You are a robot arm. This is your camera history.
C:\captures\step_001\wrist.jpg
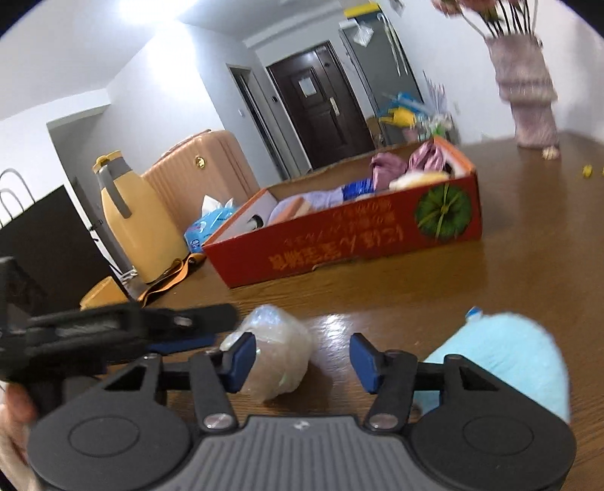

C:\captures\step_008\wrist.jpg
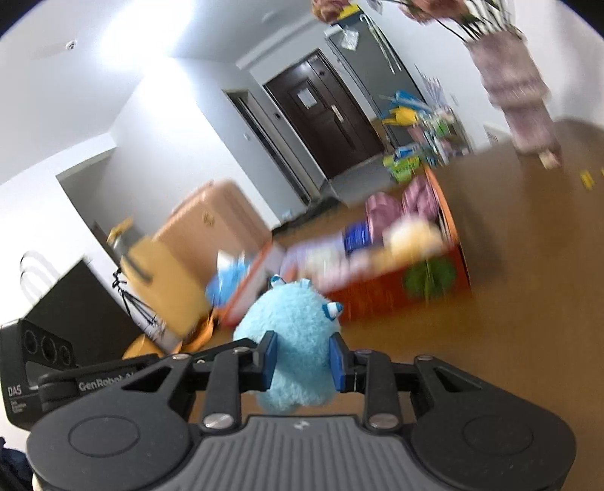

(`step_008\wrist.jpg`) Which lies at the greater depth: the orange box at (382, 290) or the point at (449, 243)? orange box at (382, 290)
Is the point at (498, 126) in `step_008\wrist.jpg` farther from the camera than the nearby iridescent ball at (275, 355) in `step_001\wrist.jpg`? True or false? true
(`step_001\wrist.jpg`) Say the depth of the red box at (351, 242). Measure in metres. 0.280
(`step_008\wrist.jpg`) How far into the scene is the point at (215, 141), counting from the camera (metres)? 2.578
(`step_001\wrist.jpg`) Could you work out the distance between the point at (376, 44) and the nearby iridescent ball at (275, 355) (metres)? 3.107
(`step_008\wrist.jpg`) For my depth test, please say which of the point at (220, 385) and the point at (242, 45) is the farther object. point at (242, 45)
